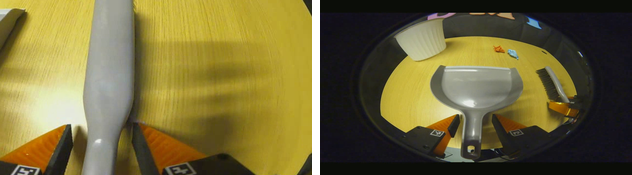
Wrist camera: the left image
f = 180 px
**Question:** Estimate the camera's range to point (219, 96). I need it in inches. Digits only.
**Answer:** 8.2

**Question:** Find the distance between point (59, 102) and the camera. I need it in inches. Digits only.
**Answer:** 6.8

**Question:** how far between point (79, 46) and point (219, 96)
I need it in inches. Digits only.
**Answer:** 7.3

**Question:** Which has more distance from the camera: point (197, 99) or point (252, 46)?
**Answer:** point (252, 46)

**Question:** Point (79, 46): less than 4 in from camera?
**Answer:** No

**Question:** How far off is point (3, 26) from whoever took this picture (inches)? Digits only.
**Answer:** 6.0

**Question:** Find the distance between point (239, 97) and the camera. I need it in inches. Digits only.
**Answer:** 8.4

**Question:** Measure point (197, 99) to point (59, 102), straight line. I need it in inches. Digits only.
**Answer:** 6.2

